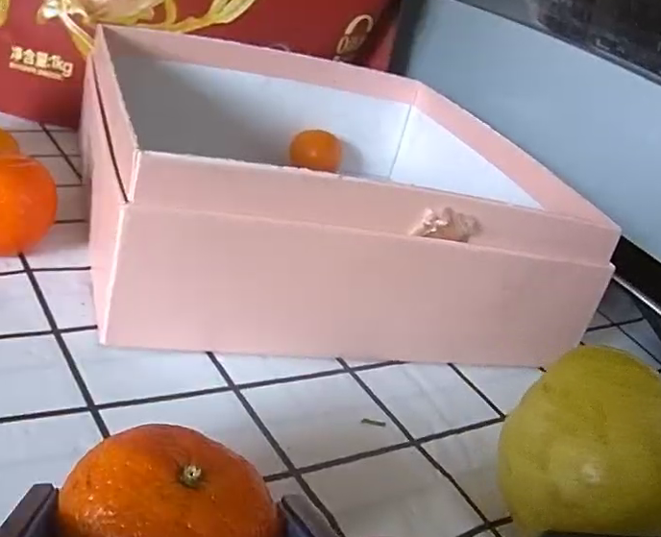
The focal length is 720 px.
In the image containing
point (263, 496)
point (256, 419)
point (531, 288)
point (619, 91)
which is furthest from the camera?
point (619, 91)

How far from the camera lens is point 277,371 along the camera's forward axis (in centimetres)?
24.3

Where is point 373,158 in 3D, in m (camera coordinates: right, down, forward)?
(0.028, -0.068, 0.447)

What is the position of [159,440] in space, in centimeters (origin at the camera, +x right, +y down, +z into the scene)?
(-3.2, 3.3, 13.2)

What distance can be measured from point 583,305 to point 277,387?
0.457ft

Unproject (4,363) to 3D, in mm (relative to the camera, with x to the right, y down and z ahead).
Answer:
(-98, 28, 202)

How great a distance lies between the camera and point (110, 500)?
0.119 metres

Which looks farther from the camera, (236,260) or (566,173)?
(566,173)

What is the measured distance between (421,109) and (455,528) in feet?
0.940

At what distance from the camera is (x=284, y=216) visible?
22.4cm

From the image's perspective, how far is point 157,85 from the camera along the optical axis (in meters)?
0.375

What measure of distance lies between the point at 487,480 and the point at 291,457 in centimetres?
6.7

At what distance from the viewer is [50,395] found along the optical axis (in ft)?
0.646

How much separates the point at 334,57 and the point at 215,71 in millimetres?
80

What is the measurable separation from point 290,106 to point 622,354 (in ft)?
0.872

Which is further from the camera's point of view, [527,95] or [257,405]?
[527,95]

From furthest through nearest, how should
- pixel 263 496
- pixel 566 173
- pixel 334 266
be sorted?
pixel 566 173 > pixel 334 266 > pixel 263 496

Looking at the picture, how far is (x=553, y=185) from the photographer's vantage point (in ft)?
1.051

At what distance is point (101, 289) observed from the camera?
0.754 ft

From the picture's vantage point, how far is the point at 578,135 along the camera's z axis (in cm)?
39.1

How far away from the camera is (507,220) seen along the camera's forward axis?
0.257 meters

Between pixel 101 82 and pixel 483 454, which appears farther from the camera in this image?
pixel 101 82
